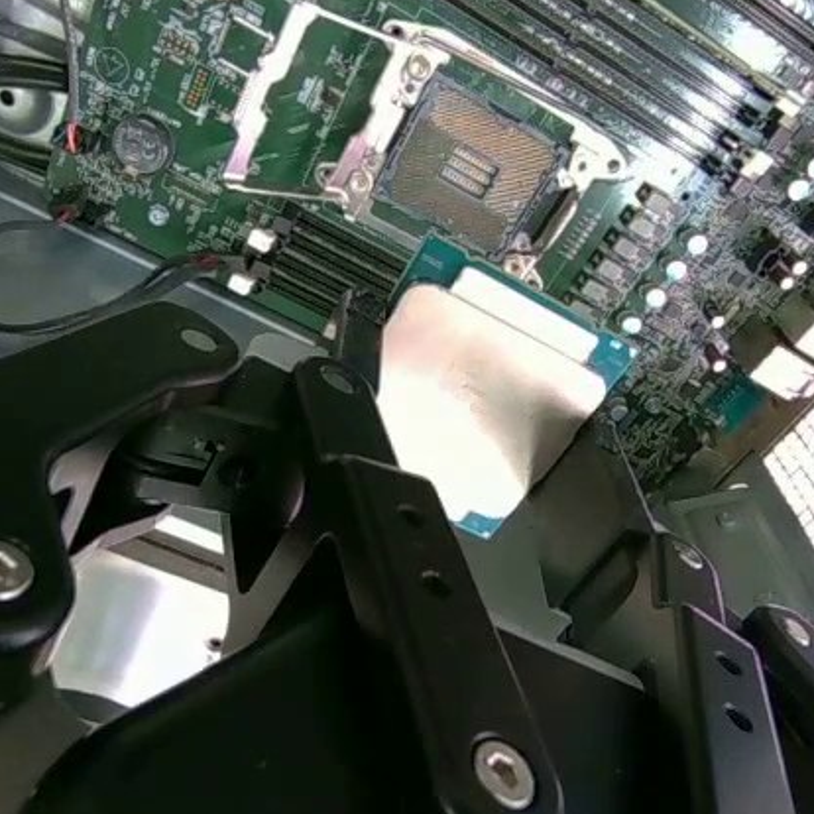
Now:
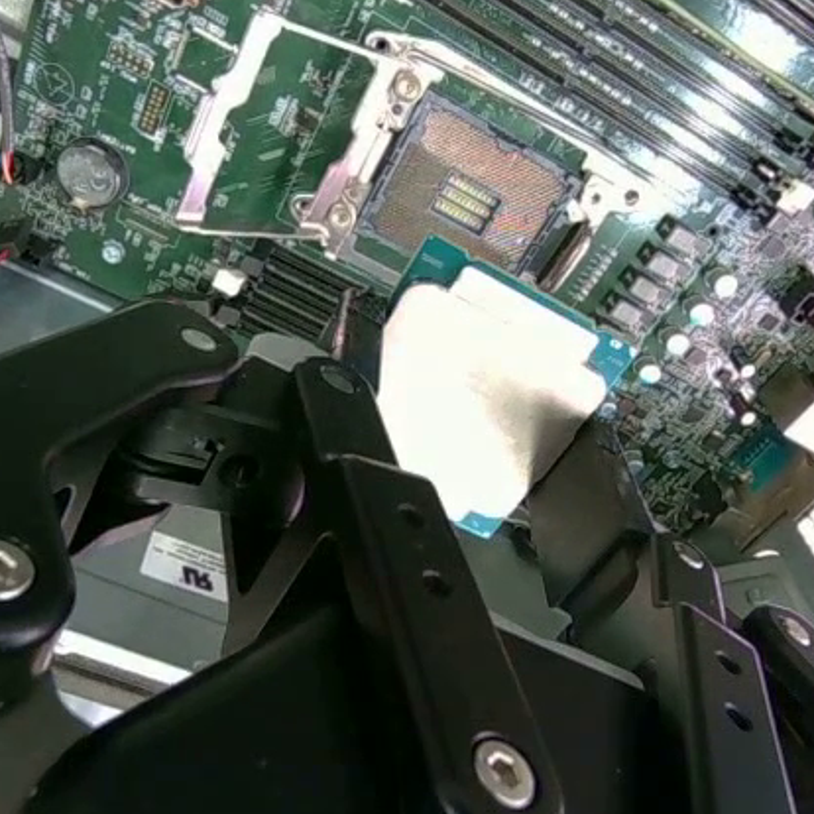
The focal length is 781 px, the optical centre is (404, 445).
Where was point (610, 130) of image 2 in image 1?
[594, 106]
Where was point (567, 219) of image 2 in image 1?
[557, 185]
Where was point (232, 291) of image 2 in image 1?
[264, 249]
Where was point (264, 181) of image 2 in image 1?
[292, 152]
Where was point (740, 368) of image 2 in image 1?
[711, 320]
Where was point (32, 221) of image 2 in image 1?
[87, 187]
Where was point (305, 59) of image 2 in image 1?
[330, 45]
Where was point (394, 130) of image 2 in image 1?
[406, 106]
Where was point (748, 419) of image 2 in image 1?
[719, 367]
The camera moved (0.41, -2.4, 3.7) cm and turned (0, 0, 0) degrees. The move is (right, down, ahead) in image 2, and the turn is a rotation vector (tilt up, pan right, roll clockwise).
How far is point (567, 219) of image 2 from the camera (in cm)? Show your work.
Same point in image 1: (557, 185)
Lens distortion: small
Without the rotation = (557, 185) rotated by (0, 0, 0) degrees = (557, 185)
Parallax in y = 185 - 219 = -34 px
Pixels from centre = 185 - 445 = -260 px
Depth = (focal length · move down - pixels from centre · move ahead) / parallax = (781 · (-2.4) - (-260) · 3.7) / (-34) = (-1874.4 - (-962)) / (-34) = -912.4 / (-34) = 26.8 cm
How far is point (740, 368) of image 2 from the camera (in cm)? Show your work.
Same point in image 1: (711, 320)
Lens distortion: small
Without the rotation = (711, 320) rotated by (0, 0, 0) degrees = (711, 320)
Parallax in y = 320 - 368 = -48 px
Pixels from centre = 320 - 445 = -125 px
Depth = (focal length · move down - pixels from centre · move ahead) / parallax = (781 · (-2.4) - (-125) · 3.7) / (-48) = (-1874.4 - (-462.5)) / (-48) = -1411.9 / (-48) = 29.4 cm
